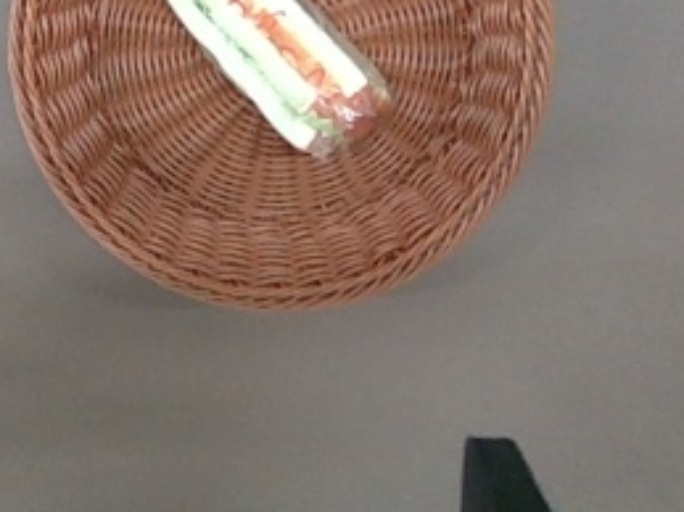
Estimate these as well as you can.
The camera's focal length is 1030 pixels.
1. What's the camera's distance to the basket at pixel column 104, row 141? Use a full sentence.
The scene depth at the basket at pixel column 104, row 141 is 0.584 metres.
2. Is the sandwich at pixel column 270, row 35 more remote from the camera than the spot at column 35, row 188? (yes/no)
no
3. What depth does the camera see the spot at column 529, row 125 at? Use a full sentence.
Relative to the camera, the spot at column 529, row 125 sits at a depth of 0.563 metres.
